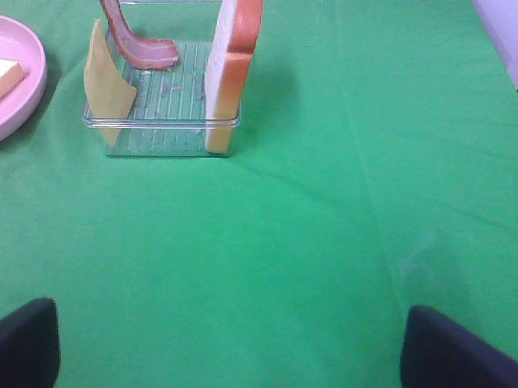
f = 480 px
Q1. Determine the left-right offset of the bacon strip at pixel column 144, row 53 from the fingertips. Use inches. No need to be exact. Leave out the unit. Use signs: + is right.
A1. -3

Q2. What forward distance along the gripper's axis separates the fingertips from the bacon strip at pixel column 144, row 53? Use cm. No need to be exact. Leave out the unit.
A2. 43

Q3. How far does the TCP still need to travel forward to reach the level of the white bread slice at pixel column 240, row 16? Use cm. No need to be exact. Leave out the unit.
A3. 27

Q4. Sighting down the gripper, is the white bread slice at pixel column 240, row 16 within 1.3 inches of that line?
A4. no

